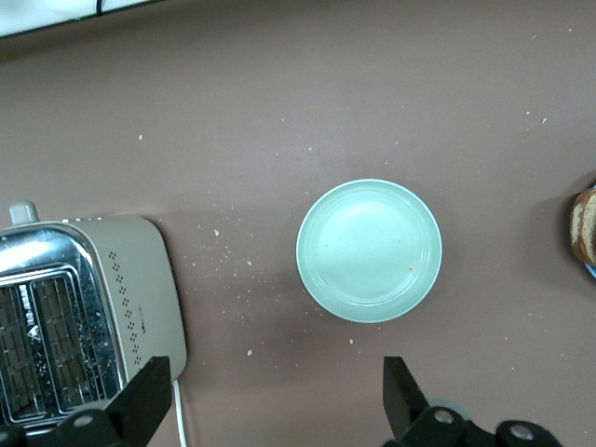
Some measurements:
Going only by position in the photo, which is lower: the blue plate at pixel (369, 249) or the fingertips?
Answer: The fingertips.
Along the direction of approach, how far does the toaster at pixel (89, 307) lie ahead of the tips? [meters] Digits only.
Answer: 0.189
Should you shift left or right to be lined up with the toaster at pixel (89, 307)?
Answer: left
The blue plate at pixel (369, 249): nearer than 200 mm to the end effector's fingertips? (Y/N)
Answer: N.
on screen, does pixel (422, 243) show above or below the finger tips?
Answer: Above.
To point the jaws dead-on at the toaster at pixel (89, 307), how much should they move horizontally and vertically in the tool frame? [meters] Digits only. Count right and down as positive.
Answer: [-0.200, 0.034]
